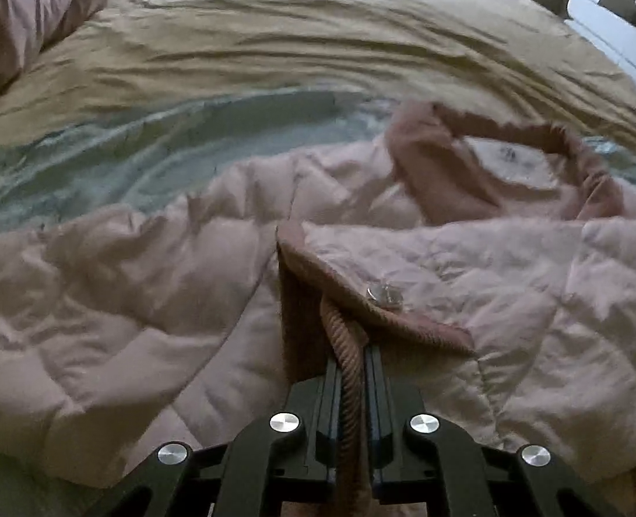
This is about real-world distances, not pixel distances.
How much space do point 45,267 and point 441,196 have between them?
0.914 ft

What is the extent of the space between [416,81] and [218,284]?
1.157 feet

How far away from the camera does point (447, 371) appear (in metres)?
0.141

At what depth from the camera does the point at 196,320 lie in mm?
176

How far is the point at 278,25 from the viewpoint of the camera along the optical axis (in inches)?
19.56

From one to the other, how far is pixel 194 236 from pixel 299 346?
0.108 meters

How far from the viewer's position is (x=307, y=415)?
0.082 meters

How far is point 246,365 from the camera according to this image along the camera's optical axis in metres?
0.164

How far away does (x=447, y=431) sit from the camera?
0.069 metres

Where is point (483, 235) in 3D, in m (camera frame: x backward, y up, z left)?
(-0.192, 0.014, -0.095)

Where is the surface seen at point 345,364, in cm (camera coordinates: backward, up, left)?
(-10.2, -3.1, -0.8)

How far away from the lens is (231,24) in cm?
51.2

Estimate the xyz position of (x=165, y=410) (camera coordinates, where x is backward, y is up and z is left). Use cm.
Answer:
(-14.7, -7.0, 7.3)

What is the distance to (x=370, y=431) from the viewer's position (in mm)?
75

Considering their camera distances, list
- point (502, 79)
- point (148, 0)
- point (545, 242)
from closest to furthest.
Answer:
point (545, 242) → point (502, 79) → point (148, 0)

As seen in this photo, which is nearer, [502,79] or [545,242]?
[545,242]

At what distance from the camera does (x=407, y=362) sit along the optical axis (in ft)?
0.472

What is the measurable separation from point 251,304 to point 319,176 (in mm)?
103

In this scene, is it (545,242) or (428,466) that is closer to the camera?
(428,466)

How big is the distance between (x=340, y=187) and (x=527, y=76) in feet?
1.390

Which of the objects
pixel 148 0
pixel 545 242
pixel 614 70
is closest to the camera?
pixel 545 242

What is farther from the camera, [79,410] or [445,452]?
[79,410]

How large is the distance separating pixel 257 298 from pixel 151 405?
78 mm
